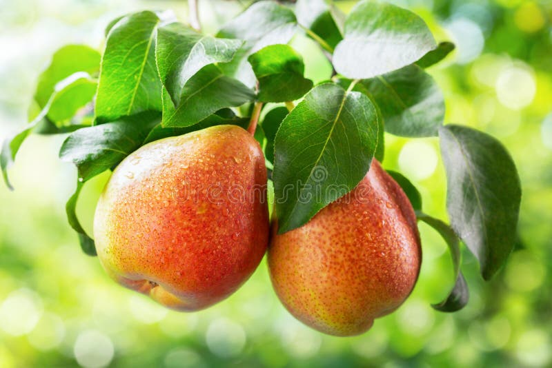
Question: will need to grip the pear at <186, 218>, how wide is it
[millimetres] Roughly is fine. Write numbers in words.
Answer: seventy-six millimetres

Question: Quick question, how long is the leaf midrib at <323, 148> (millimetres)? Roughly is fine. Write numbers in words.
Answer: sixty-three millimetres

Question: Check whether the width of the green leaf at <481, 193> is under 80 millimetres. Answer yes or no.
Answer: yes

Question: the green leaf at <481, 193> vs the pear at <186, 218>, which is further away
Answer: the green leaf

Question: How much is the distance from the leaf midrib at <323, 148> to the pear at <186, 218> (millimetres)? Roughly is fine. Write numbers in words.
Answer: fifty-nine millimetres

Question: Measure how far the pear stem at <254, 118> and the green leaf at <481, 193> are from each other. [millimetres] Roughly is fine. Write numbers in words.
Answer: one hundred five millimetres

